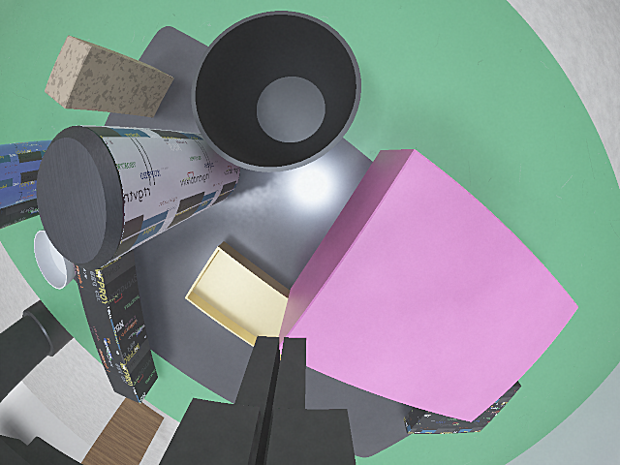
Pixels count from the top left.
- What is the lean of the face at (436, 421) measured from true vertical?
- 90 deg
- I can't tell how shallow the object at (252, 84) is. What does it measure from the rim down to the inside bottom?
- 7 centimetres
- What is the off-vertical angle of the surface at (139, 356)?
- 0 deg
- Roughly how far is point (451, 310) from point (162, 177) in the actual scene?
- 15 centimetres
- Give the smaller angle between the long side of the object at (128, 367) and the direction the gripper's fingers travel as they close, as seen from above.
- 84 deg
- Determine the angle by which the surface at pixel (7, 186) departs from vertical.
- 0 deg
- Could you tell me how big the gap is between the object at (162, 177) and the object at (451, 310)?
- 8 centimetres
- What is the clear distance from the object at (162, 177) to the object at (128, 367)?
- 9 centimetres
